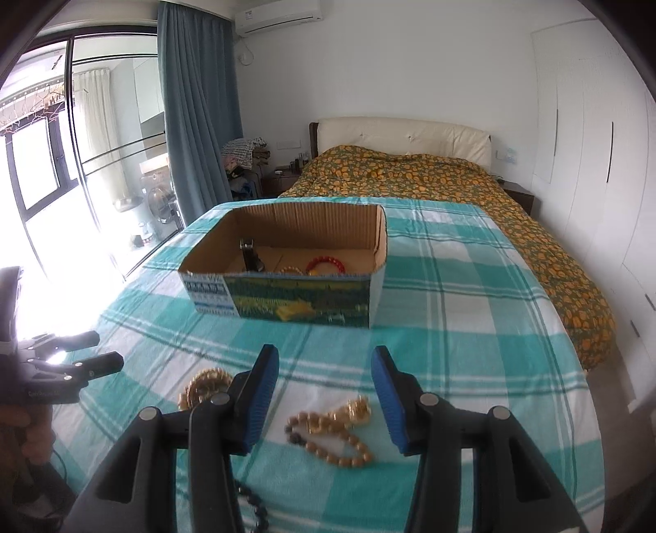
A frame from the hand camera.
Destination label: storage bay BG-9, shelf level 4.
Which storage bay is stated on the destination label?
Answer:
BG-9
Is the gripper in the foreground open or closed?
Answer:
Open
Pixel (365, 224) is how far from the camera? No need to be exact.
Answer:
43cm
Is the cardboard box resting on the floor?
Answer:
No
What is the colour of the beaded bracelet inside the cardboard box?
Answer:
Red
